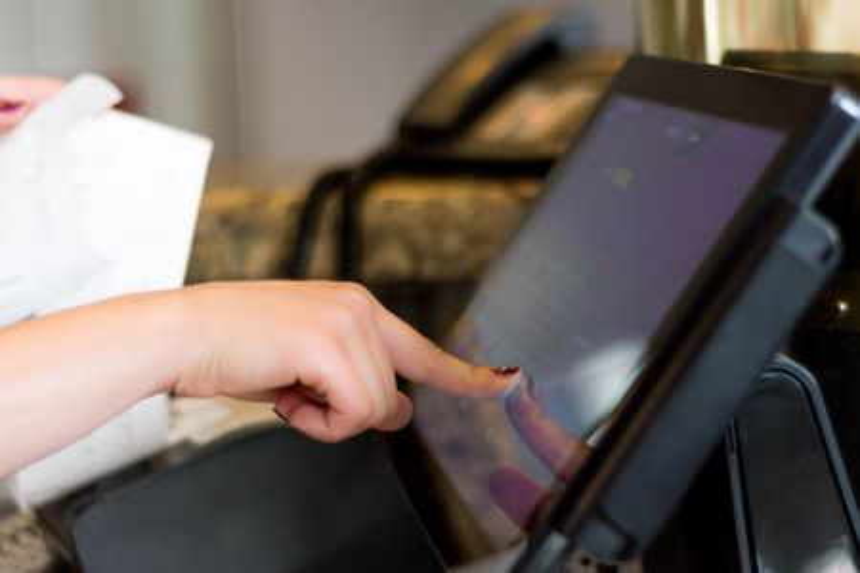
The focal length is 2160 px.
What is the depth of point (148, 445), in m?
1.441
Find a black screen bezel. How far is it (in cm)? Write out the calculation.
Position in the image: (736, 235)
Endpoints: (434, 537), (782, 79)
Apparent span = √((782 − 434)² + (537 − 79)²) = 575 px
Actual span ≈ 29.3 cm
Distance = focal length × actual span / apparent span = 2160 × 29.3 / 575 = 110.1 cm
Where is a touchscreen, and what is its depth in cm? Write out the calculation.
Position in the image: (587, 298)
Endpoints: (465, 501), (698, 115)
Apparent span = √((698 − 465)² + (501 − 115)²) = 451 px
Actual span ≈ 25.4 cm
Distance = focal length × actual span / apparent span = 2160 × 25.4 / 451 = 121.6 cm
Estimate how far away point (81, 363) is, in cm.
117.4
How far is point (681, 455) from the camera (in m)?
1.063
